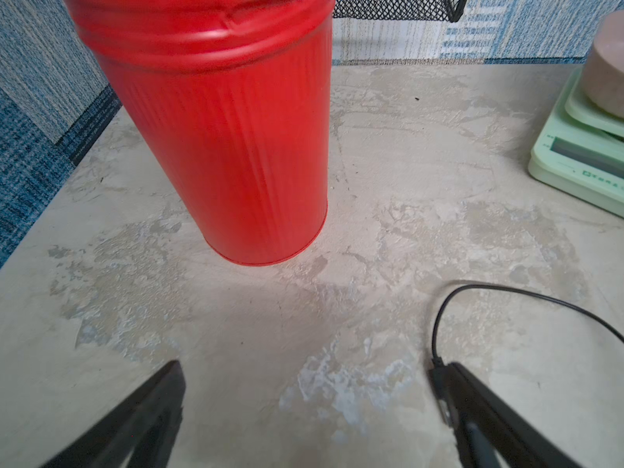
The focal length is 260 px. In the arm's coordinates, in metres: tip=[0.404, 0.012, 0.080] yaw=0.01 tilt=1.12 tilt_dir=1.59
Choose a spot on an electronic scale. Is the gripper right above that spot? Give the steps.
Electronic scale: pixel (611, 171)
Where the gripper would land: (320, 396)
Offset right in the picture ~ 0.230 m
Offset up in the picture ~ 0.139 m
Picture right, in the arm's axes = (cos(yaw), sin(yaw)) = (cos(0.01), sin(0.01)) = (1.000, 0.010)
Picture up, in the arm's axes = (-sin(yaw), cos(yaw)) = (-0.010, 1.000)
Move = offset right * picture right + offset up * picture up = 0.230 * (1.000, 0.010) + 0.139 * (-0.010, 1.000) = (0.229, 0.141) m
Goal = tip + move = (0.404, 0.012) + (0.229, 0.141) = (0.633, 0.153) m
Length of the move = sqrt(0.229**2 + 0.141**2) = 0.269 m
Lined up (within 0.02 m)? 0.269 >= 0.02, so no
